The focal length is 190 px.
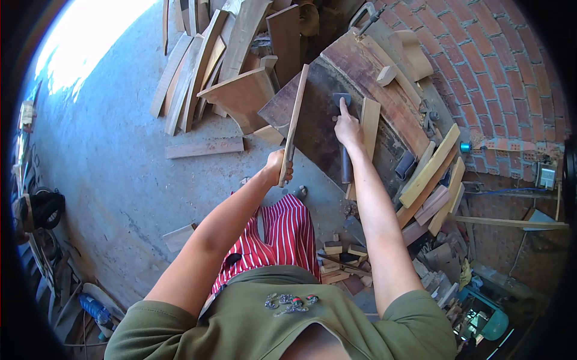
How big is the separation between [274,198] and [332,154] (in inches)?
32.04

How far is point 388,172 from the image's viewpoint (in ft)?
1.890

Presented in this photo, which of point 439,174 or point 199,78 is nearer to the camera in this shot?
point 439,174

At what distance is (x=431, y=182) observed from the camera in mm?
573

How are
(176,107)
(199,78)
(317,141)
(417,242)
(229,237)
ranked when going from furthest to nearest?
(176,107) → (199,78) → (417,242) → (317,141) → (229,237)

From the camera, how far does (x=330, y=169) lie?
528 mm

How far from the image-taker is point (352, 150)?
40.1cm

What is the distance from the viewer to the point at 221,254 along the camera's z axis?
0.275 metres

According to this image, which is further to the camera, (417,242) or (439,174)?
(417,242)

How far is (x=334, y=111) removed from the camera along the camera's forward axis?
50.6cm

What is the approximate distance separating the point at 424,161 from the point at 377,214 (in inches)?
16.75

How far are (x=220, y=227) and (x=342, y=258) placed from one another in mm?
1314

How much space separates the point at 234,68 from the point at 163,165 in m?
0.815

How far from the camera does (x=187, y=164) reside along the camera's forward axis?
1.073 meters

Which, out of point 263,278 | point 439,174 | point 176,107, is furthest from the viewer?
point 176,107

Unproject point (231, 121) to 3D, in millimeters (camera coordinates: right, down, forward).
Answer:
(-406, -390, 1114)

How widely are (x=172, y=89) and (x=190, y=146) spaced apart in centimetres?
40.3

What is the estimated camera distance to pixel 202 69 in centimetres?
73.1

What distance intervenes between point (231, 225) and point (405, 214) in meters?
0.592

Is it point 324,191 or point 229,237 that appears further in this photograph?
point 324,191

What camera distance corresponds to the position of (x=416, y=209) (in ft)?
1.930

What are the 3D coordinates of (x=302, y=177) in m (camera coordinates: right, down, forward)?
(0.059, -0.026, 1.252)

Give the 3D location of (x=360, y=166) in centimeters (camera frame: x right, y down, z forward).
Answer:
(14.2, -3.4, 38.2)
